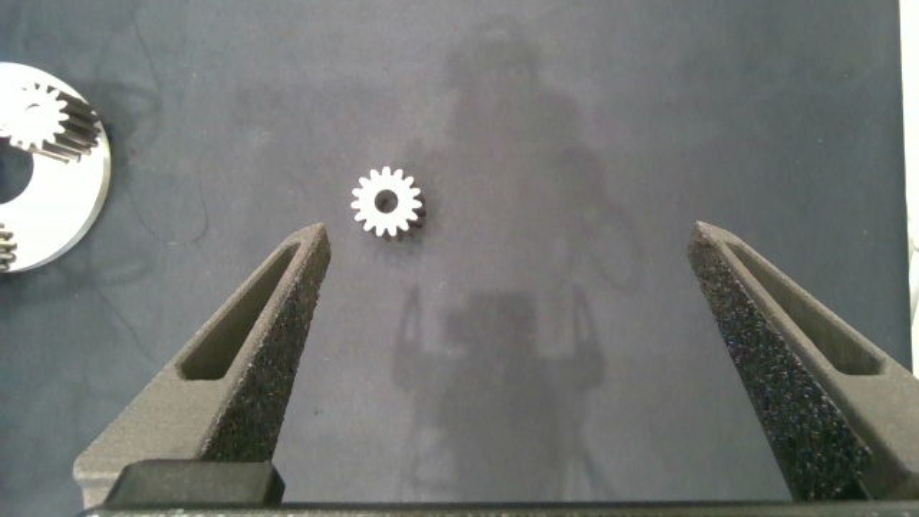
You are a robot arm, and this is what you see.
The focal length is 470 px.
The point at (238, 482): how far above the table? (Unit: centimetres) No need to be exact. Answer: 24
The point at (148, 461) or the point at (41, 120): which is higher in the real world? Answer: point at (148, 461)
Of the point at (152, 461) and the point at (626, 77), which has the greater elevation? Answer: point at (152, 461)
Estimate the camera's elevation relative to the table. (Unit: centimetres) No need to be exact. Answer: 30
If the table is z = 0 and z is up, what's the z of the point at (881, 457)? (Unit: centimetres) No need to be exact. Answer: 23
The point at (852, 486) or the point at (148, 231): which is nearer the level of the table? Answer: point at (148, 231)
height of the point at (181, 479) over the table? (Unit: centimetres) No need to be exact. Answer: 24
